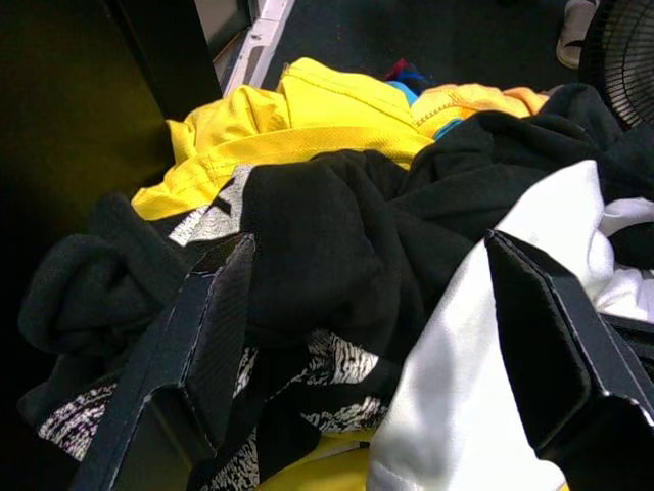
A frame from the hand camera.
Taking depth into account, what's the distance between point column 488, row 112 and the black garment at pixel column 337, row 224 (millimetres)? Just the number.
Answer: 112
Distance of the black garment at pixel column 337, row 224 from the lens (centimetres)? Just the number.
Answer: 14.9
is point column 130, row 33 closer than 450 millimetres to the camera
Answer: Yes.
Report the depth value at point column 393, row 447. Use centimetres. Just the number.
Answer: 13.9
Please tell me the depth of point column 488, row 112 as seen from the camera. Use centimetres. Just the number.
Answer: 20.8
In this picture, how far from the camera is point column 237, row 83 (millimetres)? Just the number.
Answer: 972
